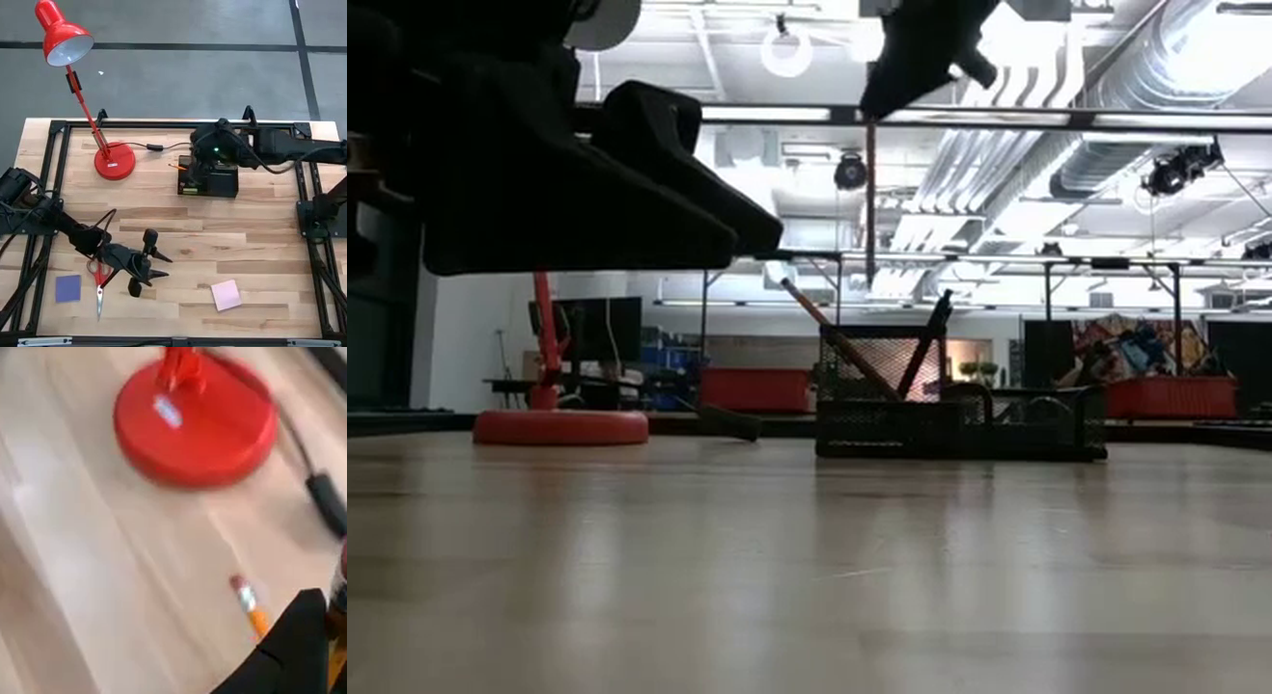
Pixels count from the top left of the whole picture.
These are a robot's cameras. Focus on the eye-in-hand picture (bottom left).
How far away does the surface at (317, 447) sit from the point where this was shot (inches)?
Close to 17.5 in.
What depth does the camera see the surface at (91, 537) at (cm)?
42.3 cm or so.
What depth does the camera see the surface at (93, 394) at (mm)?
Approximately 495 mm.
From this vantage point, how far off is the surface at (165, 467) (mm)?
I'd estimate 425 mm.
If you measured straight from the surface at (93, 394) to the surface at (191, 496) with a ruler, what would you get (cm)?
Best guess: 14.7 cm.
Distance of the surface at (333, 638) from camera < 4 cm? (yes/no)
No.
